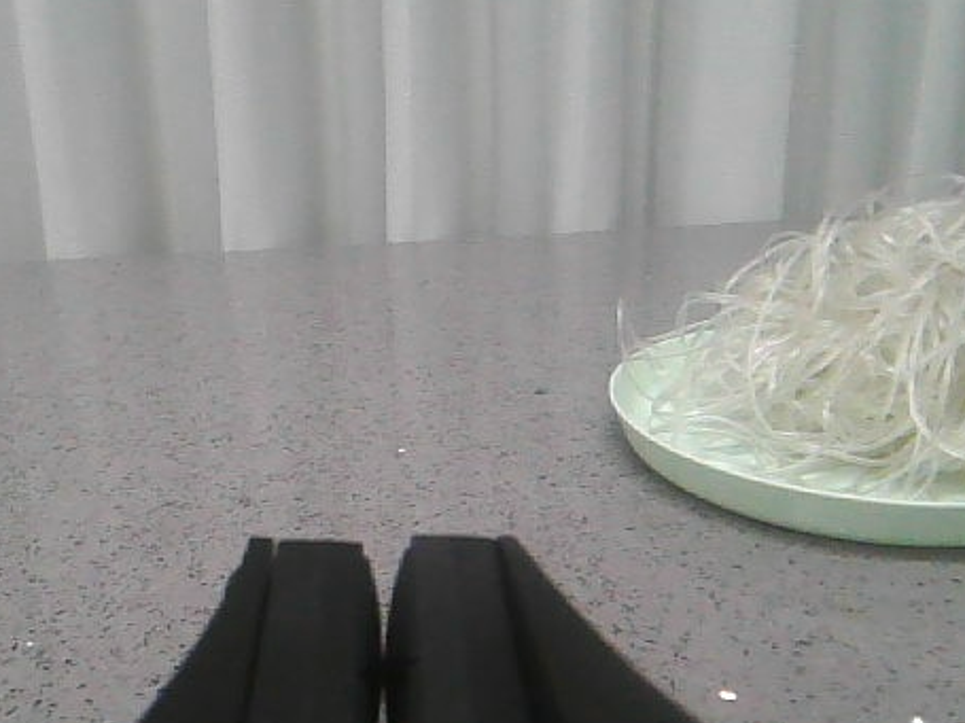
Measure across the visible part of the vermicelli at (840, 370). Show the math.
True size ≈ 9.8 cm
Edges: (840, 217), (840, 490)
Apparent size = 490 − 217 = 273 px
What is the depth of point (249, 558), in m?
0.11
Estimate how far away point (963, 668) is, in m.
0.27
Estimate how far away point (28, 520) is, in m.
0.38
